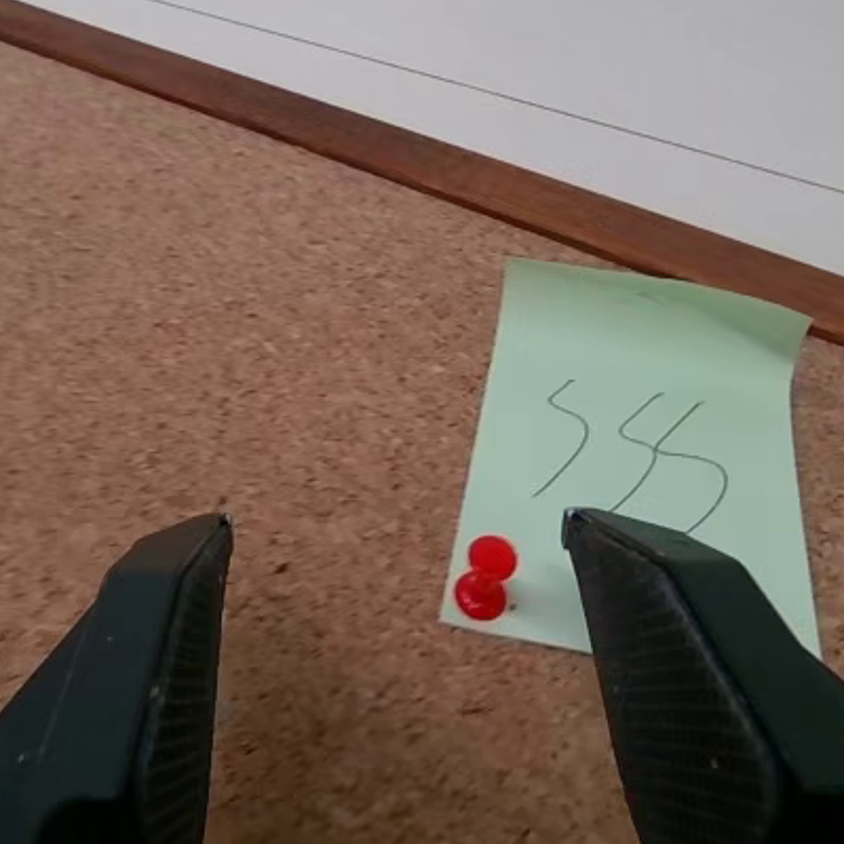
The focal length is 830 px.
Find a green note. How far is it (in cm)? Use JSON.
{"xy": [644, 454], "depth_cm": 13.5}
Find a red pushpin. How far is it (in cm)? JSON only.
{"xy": [486, 574], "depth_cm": 10.9}
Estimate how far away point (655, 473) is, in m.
0.133
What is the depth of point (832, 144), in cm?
22.4
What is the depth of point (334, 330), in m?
0.155
